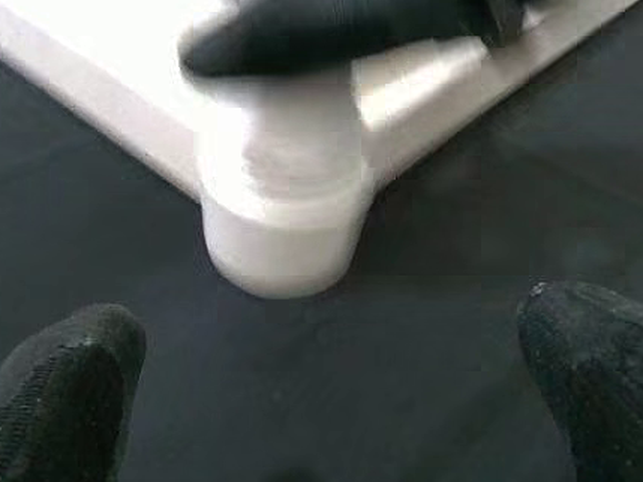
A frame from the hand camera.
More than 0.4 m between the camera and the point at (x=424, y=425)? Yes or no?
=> No
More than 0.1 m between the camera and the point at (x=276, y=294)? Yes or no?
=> Yes
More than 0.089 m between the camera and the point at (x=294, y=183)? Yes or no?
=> Yes
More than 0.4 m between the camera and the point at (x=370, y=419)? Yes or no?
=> No
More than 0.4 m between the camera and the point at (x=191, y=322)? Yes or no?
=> No
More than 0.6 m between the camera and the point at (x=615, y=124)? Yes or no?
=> No
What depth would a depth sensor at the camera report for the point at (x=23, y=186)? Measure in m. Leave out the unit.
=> 0.235
